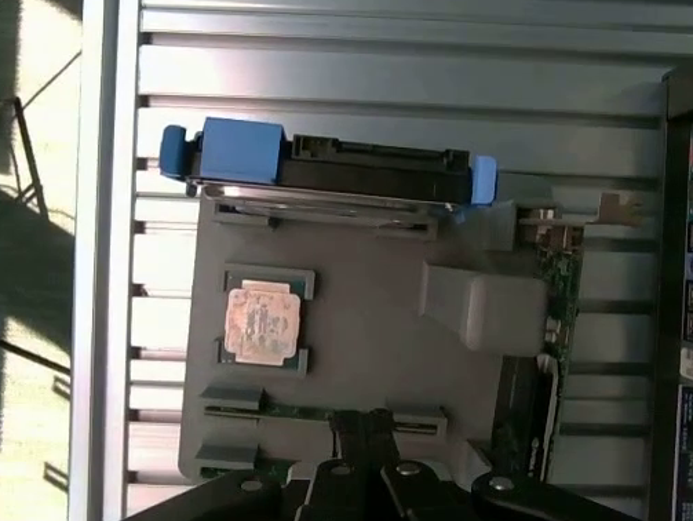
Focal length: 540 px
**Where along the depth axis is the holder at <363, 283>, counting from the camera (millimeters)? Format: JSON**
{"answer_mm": 337}

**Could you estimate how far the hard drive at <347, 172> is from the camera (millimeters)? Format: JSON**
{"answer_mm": 188}

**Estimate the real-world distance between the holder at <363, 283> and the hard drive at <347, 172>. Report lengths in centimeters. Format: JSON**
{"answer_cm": 15.5}

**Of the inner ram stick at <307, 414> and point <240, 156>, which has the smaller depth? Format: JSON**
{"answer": "point <240, 156>"}

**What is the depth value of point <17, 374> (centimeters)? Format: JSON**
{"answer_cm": 116.6}

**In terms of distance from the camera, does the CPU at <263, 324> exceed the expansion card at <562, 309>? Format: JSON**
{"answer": true}

